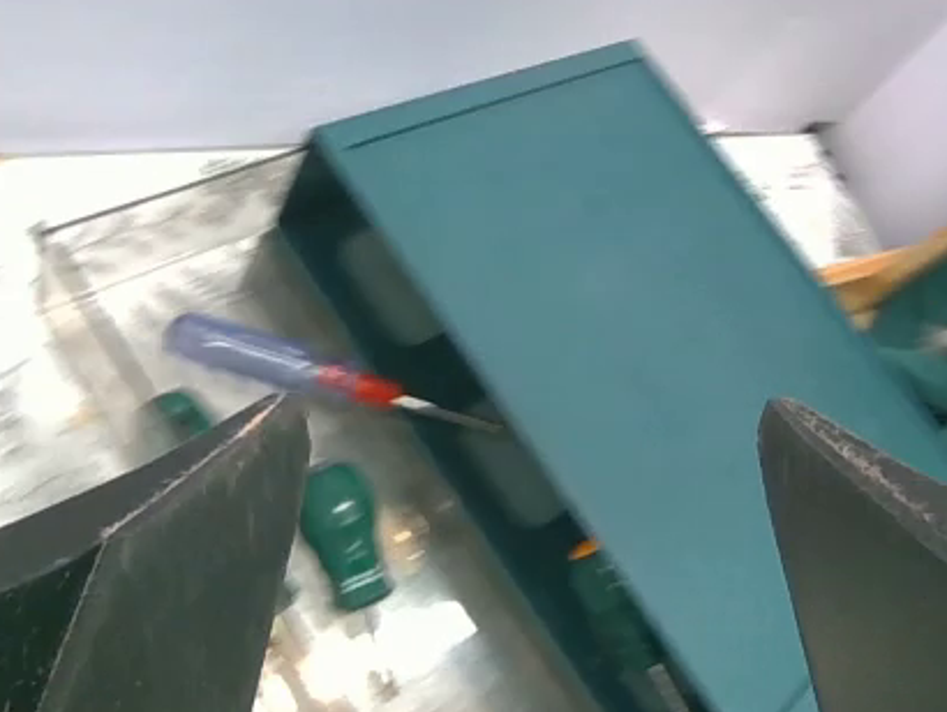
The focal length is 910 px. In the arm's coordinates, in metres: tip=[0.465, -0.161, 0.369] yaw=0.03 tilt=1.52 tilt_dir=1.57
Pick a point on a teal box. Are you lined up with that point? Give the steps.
Teal box: at (530, 243)
Going straight down, the gripper lands at: (253, 671)
Error right in the image ≈ 0.088 m
Error up in the image ≈ 0.200 m
Image right, in the arm's axes = (cos(yaw), sin(yaw)) = (cos(0.03), sin(0.03)) = (1.000, 0.030)
Image up, in the arm's axes = (-sin(yaw), cos(yaw)) = (-0.030, 1.000)
Move = error right × image right + error up × image up = 0.088 × (1.000, 0.030) + 0.200 × (-0.030, 1.000) = (0.082, 0.203) m
Target = tip + move = (0.465, -0.161) + (0.082, 0.203) = (0.547, 0.042) m
Length of the move = √(0.082² + 0.203²) = 0.219 m
Lined up (within 0.02 m)? 0.219 ≥ 0.02, so no
